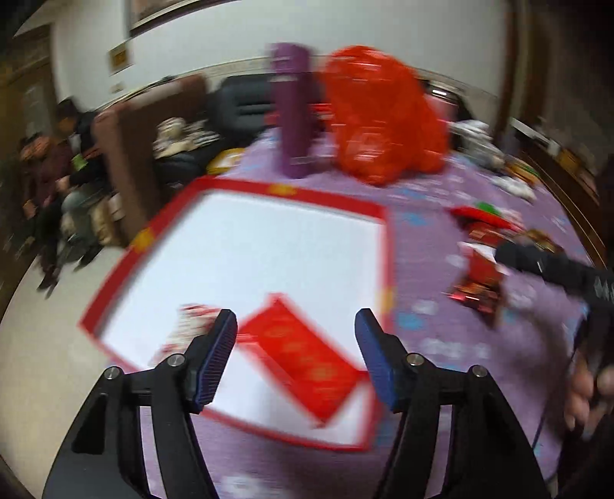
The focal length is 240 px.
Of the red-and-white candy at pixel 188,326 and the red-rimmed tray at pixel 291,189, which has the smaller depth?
red-and-white candy
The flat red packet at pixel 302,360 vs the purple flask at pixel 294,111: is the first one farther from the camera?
No.
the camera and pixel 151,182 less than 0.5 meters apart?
No.
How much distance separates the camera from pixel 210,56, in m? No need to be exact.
1.26
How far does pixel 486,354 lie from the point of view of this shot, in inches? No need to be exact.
6
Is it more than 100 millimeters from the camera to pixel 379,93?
Yes.
